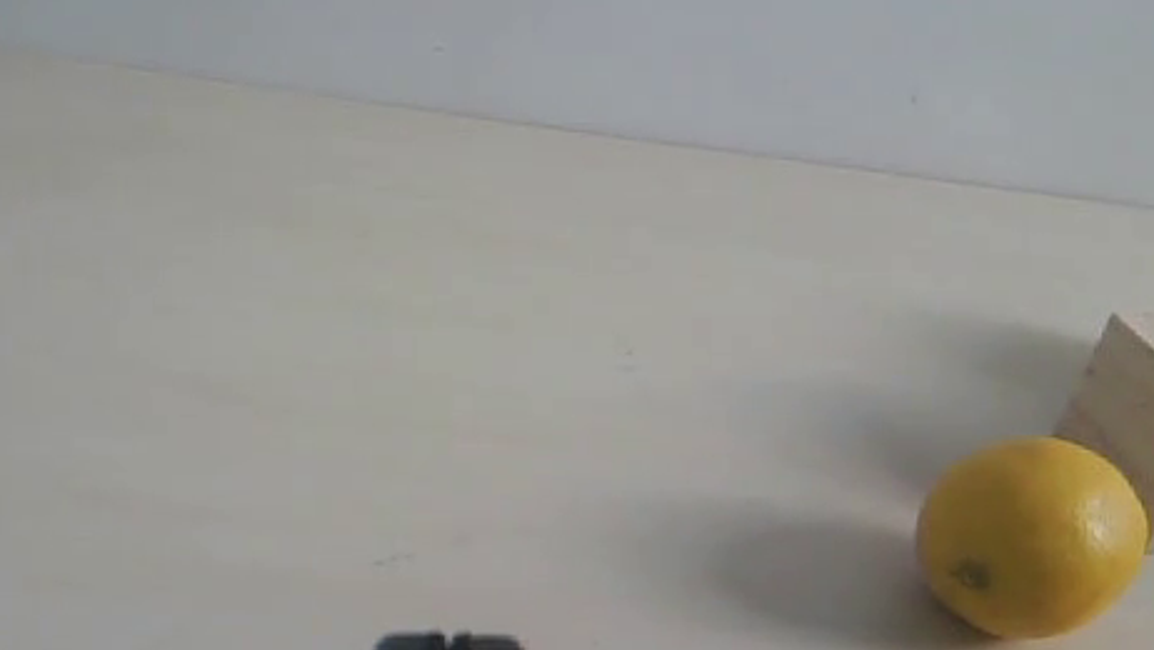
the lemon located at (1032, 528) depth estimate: 14.0 inches
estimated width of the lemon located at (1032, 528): 2.5 inches
